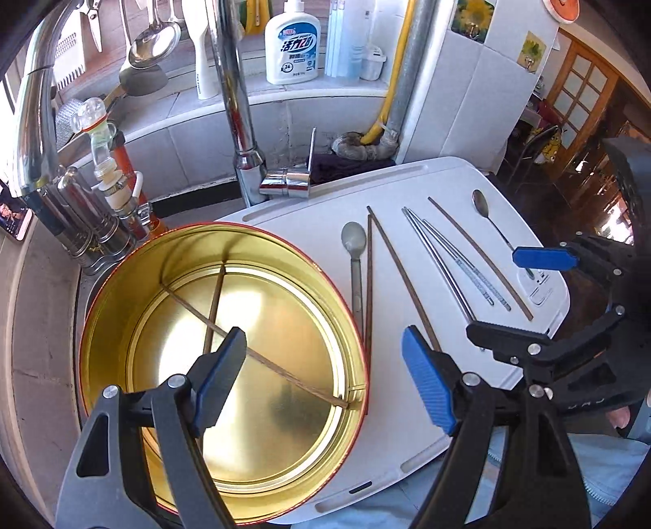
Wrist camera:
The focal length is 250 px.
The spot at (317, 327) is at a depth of 0.26 metres.
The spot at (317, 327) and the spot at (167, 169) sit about 0.38 metres from each other.
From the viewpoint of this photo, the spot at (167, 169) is 0.36 metres away.
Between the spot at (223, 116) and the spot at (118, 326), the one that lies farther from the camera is the spot at (223, 116).
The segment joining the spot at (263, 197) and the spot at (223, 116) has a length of 0.16 metres.
